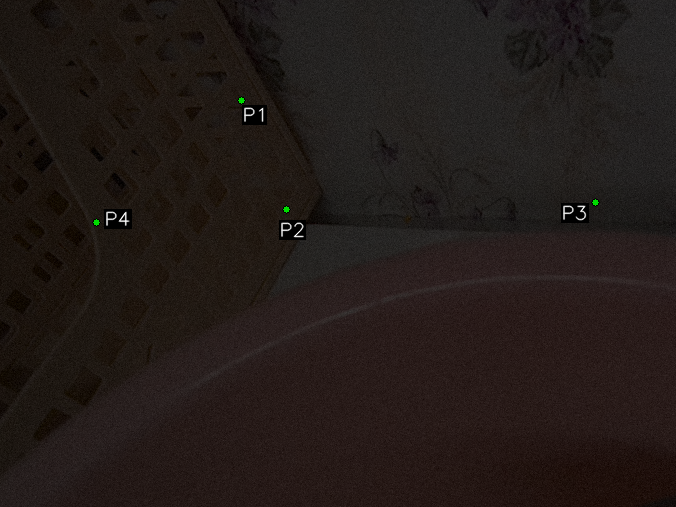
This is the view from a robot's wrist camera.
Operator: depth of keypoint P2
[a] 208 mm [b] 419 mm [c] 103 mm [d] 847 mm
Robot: b
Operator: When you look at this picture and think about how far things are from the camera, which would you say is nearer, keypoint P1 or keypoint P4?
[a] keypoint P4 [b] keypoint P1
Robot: a
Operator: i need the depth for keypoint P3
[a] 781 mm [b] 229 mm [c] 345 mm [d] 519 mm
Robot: c
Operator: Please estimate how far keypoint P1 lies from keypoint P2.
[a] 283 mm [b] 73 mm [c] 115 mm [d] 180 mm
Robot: b
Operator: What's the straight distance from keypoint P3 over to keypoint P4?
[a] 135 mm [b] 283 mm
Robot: b
